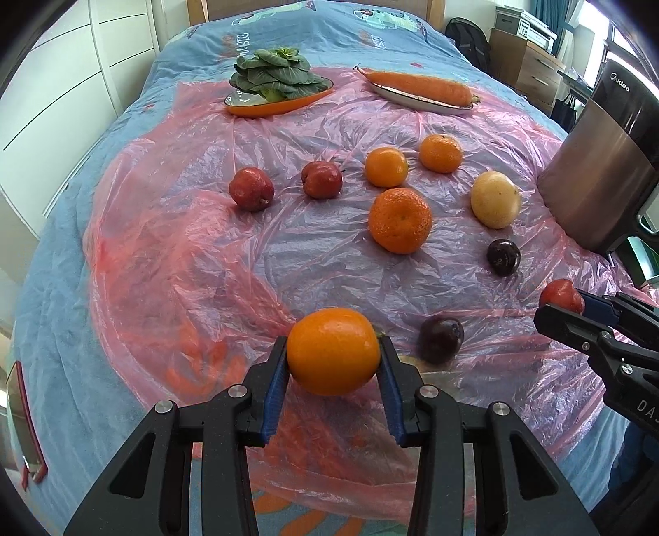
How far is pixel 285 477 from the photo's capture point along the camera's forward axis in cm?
9.9

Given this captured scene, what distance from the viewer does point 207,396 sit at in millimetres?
116

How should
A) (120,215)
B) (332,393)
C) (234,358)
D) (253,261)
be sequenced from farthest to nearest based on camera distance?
(120,215) > (253,261) > (234,358) > (332,393)

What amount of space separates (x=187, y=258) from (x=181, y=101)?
1.306 ft

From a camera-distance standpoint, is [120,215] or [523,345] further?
[120,215]

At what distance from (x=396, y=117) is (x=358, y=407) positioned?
0.313m

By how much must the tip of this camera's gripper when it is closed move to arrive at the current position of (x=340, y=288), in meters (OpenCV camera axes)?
(0.006, -0.029, 0.024)

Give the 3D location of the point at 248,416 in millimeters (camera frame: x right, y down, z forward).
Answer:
(-26, 44, 69)

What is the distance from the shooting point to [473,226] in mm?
188

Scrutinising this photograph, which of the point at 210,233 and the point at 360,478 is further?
the point at 210,233

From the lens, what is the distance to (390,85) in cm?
31.0

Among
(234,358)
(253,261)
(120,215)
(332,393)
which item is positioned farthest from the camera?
(120,215)

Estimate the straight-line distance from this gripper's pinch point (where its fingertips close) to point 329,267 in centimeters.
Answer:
5.2

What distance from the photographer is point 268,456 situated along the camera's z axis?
10.3cm

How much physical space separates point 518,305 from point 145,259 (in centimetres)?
27.5

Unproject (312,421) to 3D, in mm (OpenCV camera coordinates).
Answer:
(-9, 73, 115)

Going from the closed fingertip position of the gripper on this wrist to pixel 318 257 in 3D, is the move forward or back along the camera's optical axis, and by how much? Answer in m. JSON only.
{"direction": "forward", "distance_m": 0.034}

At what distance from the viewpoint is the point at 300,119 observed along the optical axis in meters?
0.253

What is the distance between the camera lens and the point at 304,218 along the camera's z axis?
18.2 cm

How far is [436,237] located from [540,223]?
13.8 cm

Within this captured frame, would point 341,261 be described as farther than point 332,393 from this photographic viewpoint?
Yes

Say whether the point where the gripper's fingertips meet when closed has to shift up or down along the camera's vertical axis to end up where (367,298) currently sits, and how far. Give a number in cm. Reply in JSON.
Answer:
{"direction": "up", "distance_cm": 2.3}

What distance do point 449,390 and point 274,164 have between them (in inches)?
8.90

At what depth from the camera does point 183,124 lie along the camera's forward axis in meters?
0.280

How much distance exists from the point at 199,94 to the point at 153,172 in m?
0.243

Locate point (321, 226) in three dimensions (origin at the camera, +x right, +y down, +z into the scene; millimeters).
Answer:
(-6, -38, 179)

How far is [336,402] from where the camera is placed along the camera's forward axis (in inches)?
4.79
